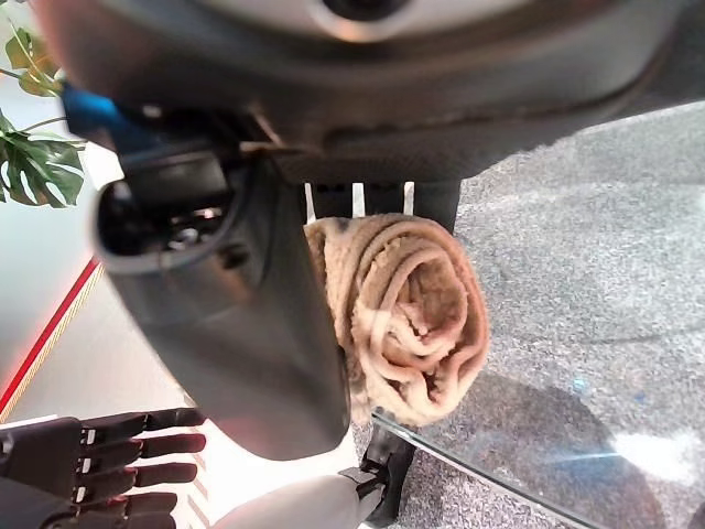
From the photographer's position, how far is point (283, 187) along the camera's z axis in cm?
6.7

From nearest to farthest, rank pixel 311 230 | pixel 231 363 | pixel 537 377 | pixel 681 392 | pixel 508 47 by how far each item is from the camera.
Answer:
pixel 508 47, pixel 231 363, pixel 311 230, pixel 681 392, pixel 537 377

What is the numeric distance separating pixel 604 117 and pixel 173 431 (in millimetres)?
346

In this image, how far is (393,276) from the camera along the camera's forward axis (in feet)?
0.284

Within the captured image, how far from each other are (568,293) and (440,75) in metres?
0.474

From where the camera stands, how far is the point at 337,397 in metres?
0.095

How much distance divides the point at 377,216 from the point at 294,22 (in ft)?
0.171

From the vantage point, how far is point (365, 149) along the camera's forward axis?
0.061 meters

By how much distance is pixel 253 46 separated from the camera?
4.4cm

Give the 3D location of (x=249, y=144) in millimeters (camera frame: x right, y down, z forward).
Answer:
(-19, -24, 61)

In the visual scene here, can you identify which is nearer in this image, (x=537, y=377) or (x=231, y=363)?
(x=231, y=363)

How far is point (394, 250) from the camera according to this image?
0.284 feet

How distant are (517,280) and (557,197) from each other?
127mm

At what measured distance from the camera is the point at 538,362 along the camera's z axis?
446 mm

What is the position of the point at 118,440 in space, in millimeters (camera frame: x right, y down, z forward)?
(-184, 129, 259)

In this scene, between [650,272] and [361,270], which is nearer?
[361,270]

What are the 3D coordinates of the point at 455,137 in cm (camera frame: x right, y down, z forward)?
(1.7, -2.4, 5.8)

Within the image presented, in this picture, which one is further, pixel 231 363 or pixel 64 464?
pixel 64 464

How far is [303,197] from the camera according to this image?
86 mm

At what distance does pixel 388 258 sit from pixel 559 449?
1.487 ft

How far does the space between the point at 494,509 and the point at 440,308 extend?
0.472 m

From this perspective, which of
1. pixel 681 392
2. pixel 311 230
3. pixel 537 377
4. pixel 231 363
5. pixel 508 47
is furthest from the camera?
pixel 537 377

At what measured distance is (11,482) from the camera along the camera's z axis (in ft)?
0.646
